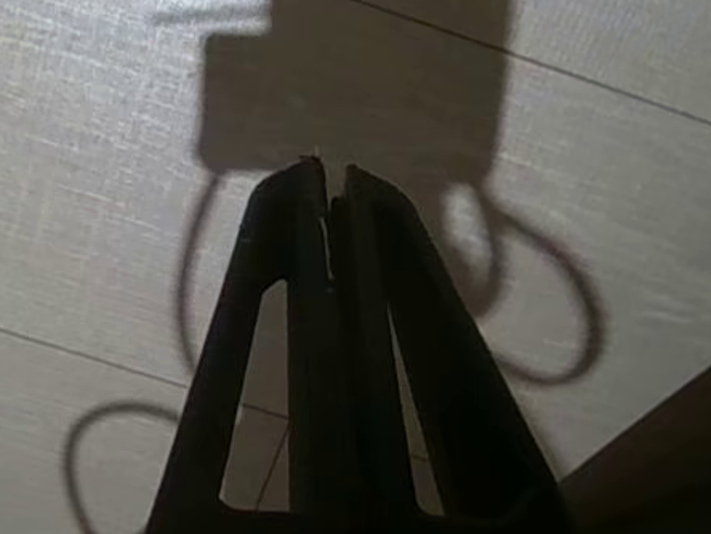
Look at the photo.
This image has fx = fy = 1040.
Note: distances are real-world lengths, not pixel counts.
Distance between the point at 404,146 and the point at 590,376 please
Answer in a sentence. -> The 3D distance between the point at 404,146 and the point at 590,376 comes to 5.7 inches.
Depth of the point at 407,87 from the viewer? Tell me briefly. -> The scene depth at the point at 407,87 is 17.9 inches.
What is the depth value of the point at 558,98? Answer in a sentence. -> The point at 558,98 has a depth from the camera of 18.1 inches.
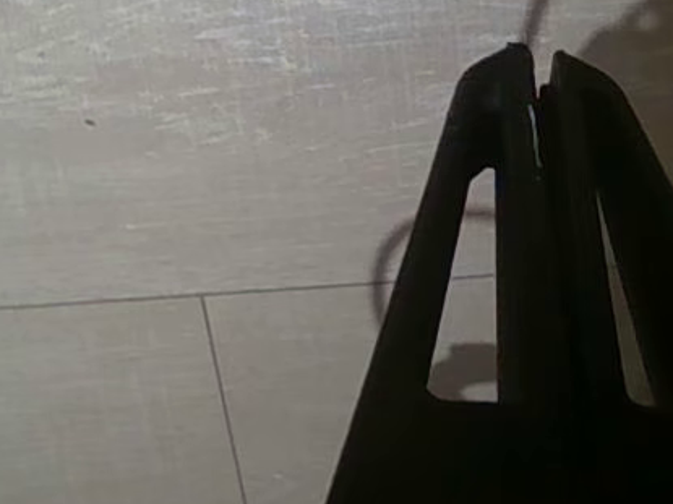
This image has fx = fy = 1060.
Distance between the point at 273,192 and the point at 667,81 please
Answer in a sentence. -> The 3D distance between the point at 273,192 and the point at 667,81 comes to 7.1 inches.
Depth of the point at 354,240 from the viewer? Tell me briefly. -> The scene depth at the point at 354,240 is 19.1 inches.
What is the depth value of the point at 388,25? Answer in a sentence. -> The point at 388,25 has a depth from the camera of 17.1 inches.
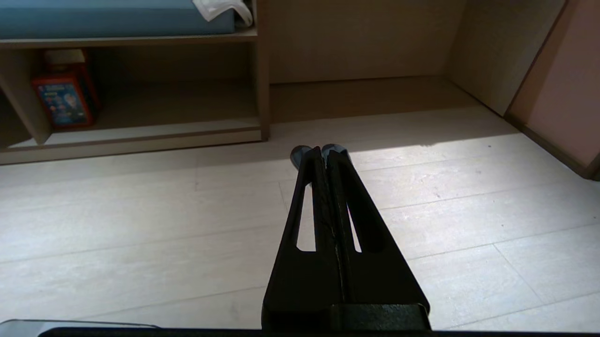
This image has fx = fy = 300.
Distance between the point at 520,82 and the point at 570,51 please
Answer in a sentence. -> The 3D distance between the point at 520,82 and the point at 570,51 comes to 8.6 inches.
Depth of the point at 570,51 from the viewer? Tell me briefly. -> The scene depth at the point at 570,51 is 46.7 inches.
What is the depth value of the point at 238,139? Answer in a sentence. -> The point at 238,139 has a depth from the camera of 48.5 inches.
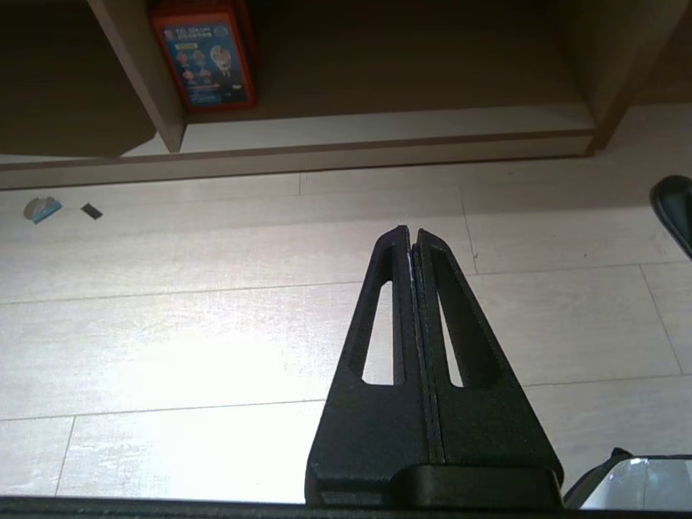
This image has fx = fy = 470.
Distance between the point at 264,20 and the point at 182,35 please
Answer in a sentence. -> The 3D distance between the point at 264,20 and the point at 182,35 comes to 12.2 inches.
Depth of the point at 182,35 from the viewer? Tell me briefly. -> The scene depth at the point at 182,35 is 31.1 inches.
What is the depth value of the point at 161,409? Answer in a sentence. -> The point at 161,409 has a depth from the camera of 27.9 inches.
